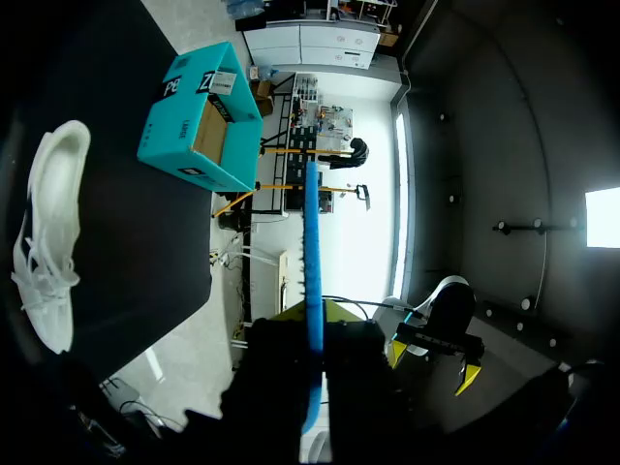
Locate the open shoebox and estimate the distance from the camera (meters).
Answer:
[179,127], 0.270 meters

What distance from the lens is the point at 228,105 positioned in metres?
0.547

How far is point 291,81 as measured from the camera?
2.778m

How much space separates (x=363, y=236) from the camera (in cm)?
310.4

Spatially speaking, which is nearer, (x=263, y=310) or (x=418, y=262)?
(x=418, y=262)

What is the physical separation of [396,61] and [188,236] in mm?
4193

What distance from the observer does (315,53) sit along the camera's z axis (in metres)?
2.221

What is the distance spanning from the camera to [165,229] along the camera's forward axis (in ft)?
1.325

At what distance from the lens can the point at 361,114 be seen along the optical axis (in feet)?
10.429

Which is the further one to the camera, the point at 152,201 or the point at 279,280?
the point at 279,280

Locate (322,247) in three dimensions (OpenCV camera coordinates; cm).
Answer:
(11.5, 29.6, 309.1)

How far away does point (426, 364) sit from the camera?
2785mm

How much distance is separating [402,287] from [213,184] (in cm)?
289.9

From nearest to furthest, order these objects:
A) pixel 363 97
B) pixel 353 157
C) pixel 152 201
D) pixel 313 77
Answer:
pixel 152 201 → pixel 353 157 → pixel 313 77 → pixel 363 97

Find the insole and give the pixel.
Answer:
(310, 252)

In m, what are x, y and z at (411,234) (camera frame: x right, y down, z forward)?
(1.402, 0.101, 2.735)

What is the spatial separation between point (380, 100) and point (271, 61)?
6.968 ft

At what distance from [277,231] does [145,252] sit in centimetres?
279.8

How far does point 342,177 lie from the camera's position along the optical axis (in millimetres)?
3081

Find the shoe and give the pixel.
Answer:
[48,233]
